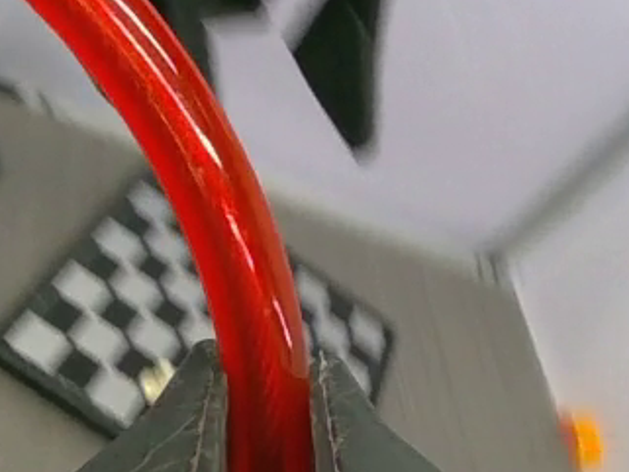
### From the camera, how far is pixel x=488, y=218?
116 cm

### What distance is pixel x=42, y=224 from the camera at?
75 cm

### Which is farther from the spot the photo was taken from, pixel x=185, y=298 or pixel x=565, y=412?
Pixel x=565, y=412

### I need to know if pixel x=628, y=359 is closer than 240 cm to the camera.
Yes

